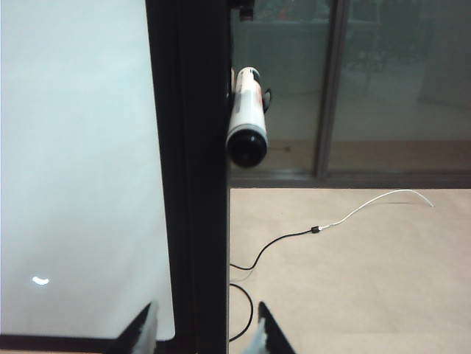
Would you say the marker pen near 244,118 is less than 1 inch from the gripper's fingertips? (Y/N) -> N
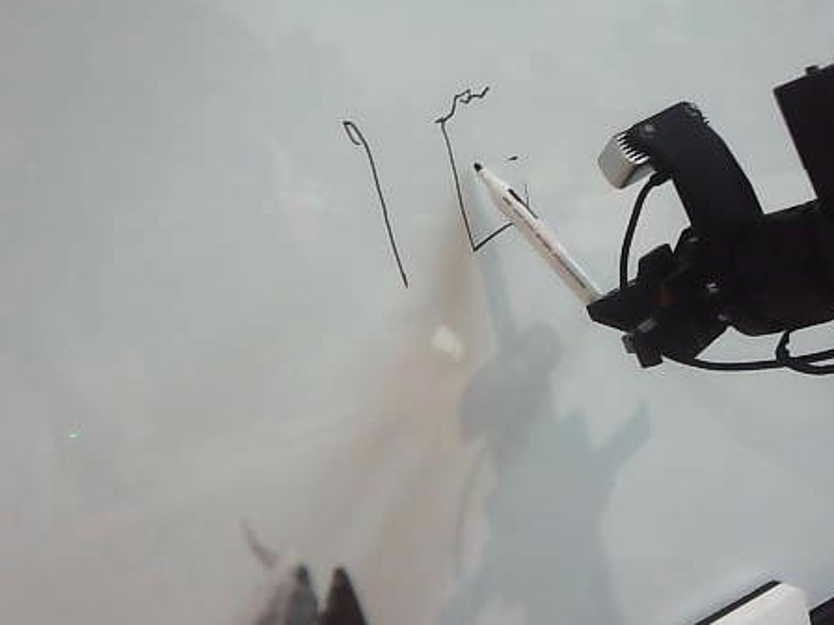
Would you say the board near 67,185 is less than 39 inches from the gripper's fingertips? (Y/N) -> Y
